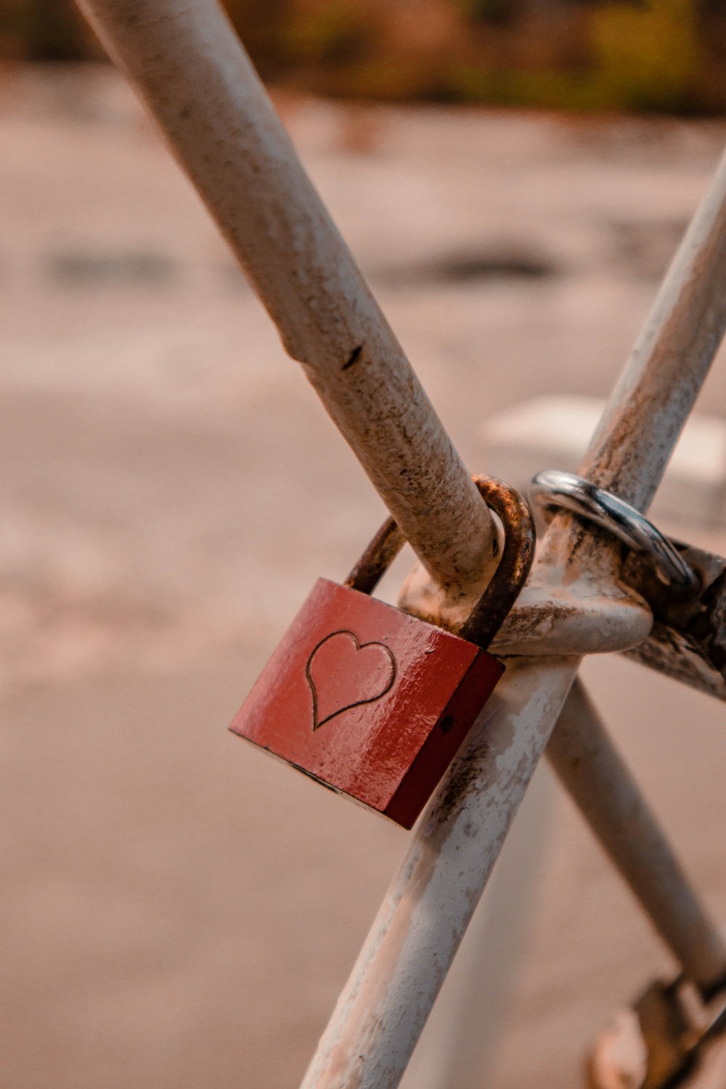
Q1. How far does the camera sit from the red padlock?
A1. 10.6 inches

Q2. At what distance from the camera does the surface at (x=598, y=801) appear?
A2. 11.8 inches

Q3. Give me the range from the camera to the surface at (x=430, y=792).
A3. 10.3 inches

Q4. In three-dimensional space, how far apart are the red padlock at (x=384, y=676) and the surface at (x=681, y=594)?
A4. 2.4 inches

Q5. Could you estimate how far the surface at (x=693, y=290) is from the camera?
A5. 10.9 inches

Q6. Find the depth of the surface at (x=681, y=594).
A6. 11.0 inches

